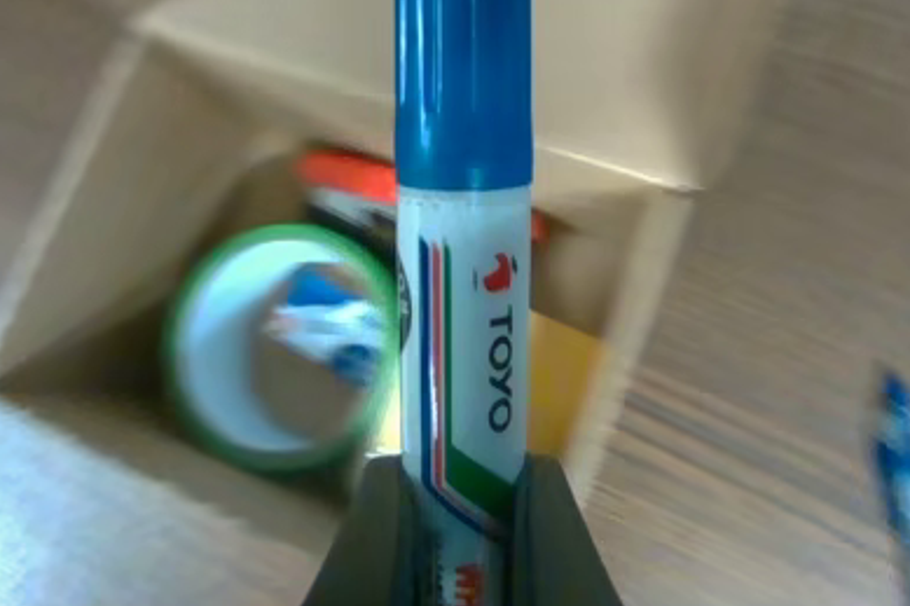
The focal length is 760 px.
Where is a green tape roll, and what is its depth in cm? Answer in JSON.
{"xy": [249, 265], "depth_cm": 29.8}
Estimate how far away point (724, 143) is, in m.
0.316
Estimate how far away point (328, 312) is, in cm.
31.5
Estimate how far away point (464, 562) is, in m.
0.083
